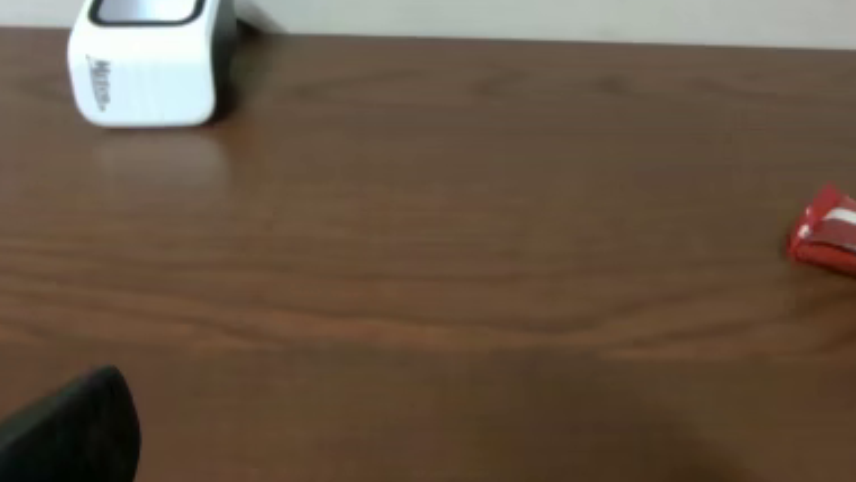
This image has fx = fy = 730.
is the long red wrapper left of the jaws
Return a boolean.
Answer:
false
Determine if the white barcode scanner is positioned left of the end effector. Return a boolean.
Answer:
true
Would the hand remain short of the white barcode scanner following a 80 centimetres forward move along its axis? Return a boolean.
Answer:
false
